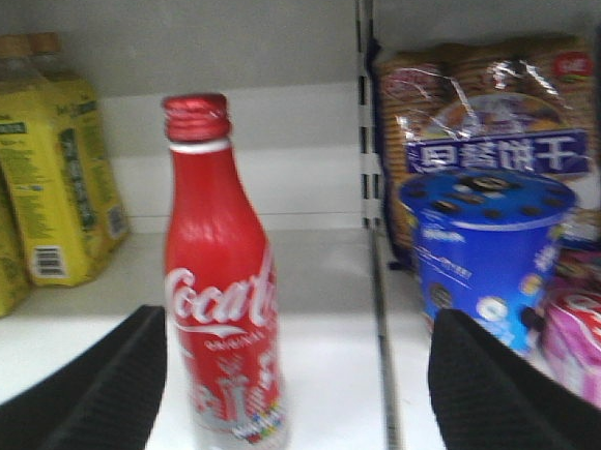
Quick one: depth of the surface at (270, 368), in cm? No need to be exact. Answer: 26 centimetres
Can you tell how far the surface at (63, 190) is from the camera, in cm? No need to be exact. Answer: 44 centimetres
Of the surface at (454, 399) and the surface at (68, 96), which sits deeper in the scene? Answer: the surface at (68, 96)
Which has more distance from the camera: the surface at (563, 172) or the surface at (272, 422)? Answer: the surface at (563, 172)
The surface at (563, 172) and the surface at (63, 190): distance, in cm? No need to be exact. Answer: 41 centimetres
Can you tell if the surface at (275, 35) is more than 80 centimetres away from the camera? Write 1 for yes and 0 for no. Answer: 0
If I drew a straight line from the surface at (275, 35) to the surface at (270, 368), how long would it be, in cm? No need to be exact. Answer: 34 centimetres
